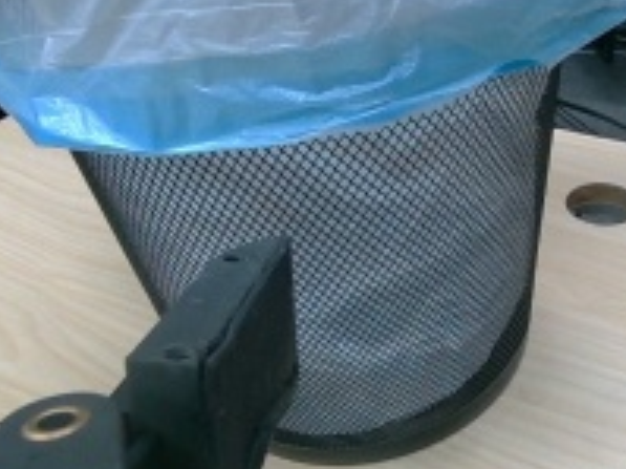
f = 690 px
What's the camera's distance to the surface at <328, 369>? About 28.6 centimeters
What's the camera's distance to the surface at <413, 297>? About 26.2 centimeters
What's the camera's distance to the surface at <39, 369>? About 41.8 centimeters
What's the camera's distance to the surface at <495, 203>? About 25.8 centimeters
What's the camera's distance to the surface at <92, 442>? About 6.8 centimeters
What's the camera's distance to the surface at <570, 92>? About 190.4 centimeters
